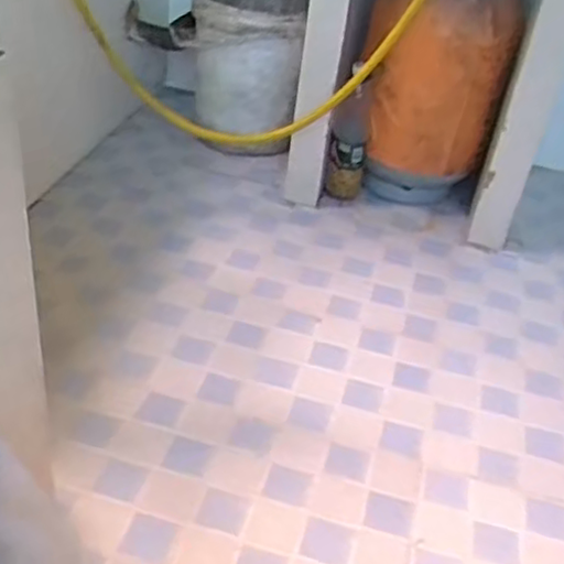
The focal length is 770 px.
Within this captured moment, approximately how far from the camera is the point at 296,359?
4.271 feet

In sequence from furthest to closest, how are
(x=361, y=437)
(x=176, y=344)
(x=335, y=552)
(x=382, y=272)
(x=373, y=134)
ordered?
(x=373, y=134) > (x=382, y=272) > (x=176, y=344) > (x=361, y=437) > (x=335, y=552)

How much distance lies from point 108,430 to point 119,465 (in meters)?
0.077

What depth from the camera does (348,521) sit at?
1047 mm

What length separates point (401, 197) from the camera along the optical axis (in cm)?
169.5

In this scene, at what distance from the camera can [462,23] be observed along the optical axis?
145.1 cm

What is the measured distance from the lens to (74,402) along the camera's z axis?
3.708 feet

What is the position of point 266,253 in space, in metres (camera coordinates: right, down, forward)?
(-0.030, -0.054, 1.459)

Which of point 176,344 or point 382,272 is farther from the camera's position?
point 382,272

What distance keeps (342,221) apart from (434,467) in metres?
0.643

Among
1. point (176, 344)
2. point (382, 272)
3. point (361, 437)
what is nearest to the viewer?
point (361, 437)

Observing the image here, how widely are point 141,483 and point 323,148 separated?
0.828m

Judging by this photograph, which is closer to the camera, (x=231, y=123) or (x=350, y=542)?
(x=350, y=542)

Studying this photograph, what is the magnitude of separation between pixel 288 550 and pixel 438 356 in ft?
1.604

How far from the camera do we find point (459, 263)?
5.000 ft

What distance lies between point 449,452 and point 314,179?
703 mm

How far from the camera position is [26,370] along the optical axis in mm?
599

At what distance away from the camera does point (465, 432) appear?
1225 millimetres

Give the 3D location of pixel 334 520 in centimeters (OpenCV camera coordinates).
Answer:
(7.1, 32.4, 104.7)

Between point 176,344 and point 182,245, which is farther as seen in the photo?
point 182,245

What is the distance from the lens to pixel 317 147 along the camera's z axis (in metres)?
1.601

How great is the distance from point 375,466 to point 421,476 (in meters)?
0.069

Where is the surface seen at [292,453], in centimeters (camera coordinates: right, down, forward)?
(1.5, 25.1, 112.6)
